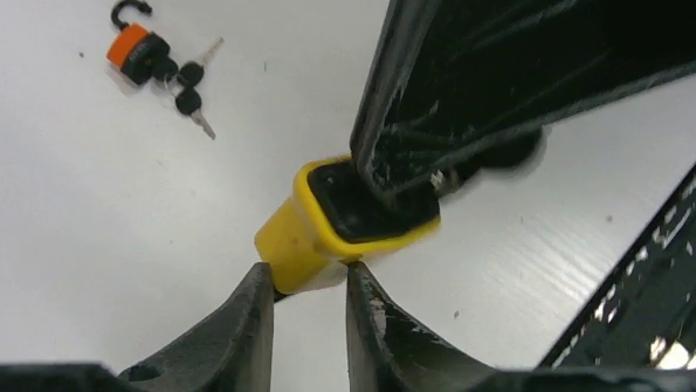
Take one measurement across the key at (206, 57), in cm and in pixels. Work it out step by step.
True size ≈ 5.3 cm
Edge pixels: (181, 83), (223, 41)
Size in the image = √((223 − 181)² + (83 − 41)²) = 59 px
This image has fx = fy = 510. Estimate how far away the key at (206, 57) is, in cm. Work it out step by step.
Distance from the camera = focal length × true size ÷ size in the image = 510 × 5.3 ÷ 59 = 45.8 cm
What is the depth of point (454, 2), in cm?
9.8
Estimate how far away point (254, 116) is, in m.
0.422
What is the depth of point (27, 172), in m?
0.458
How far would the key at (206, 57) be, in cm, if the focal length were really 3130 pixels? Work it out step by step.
Distance from the camera = focal length × true size ÷ size in the image = 3130 × 5.3 ÷ 59 = 281.2 cm
